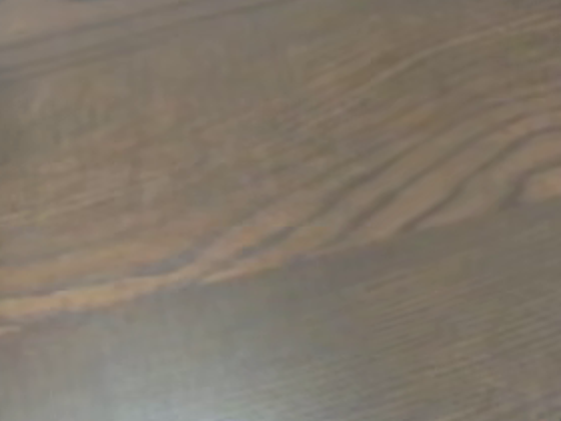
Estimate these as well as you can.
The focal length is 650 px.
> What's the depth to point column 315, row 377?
Around 43.4 centimeters.
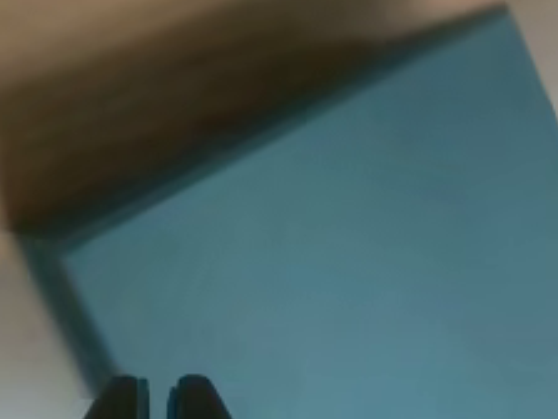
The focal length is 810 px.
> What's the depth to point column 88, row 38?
Around 32.9 centimeters.
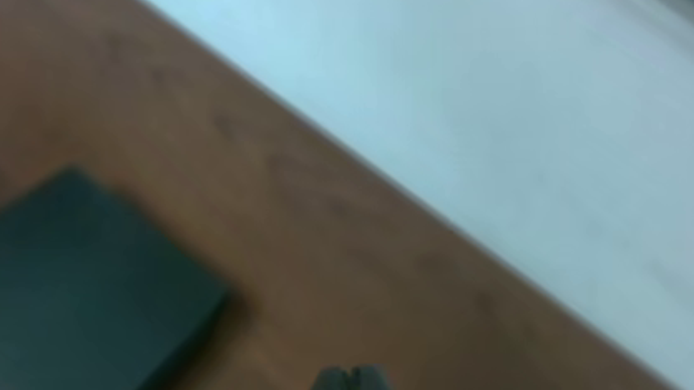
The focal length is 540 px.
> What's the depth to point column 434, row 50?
Around 68.9 centimeters.
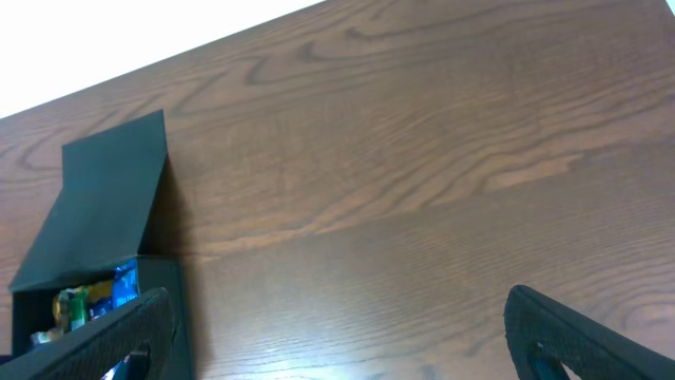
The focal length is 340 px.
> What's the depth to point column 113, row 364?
Around 7.5 centimeters.
